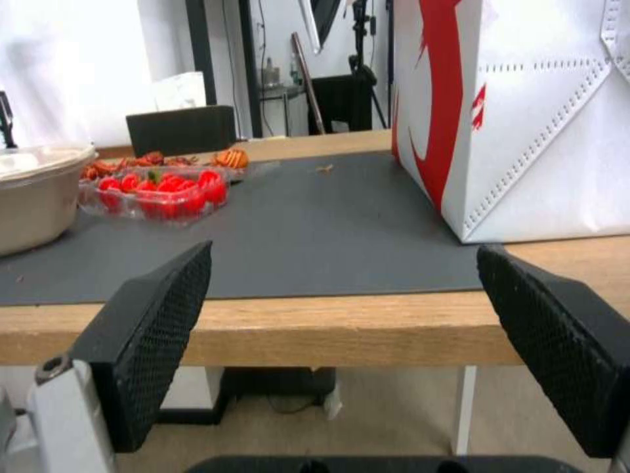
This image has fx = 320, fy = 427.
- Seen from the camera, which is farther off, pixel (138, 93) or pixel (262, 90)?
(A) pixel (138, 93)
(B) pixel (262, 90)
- B
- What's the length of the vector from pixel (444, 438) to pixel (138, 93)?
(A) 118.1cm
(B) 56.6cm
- A
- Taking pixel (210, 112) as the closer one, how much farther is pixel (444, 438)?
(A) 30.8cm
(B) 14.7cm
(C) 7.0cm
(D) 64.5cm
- A
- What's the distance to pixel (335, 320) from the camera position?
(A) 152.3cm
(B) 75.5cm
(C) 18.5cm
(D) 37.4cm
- C
